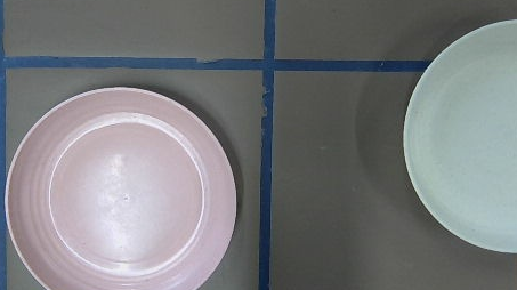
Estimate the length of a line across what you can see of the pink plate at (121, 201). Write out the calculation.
True span ≈ 20.5 cm
Edges: (10, 164), (230, 237)
Apparent span = √((230 − 10)² + (237 − 164)²) = 232 px
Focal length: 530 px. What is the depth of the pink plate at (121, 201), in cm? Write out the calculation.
Distance = focal length × true span / apparent span = 530 × 20.5 / 232 = 46.8 cm
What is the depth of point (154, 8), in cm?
47.8
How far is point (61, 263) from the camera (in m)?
0.48
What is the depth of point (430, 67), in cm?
45.1
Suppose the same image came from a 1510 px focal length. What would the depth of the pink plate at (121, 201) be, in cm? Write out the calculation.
Distance = focal length × true span / apparent span = 1510 × 20.5 / 232 = 133.4 cm
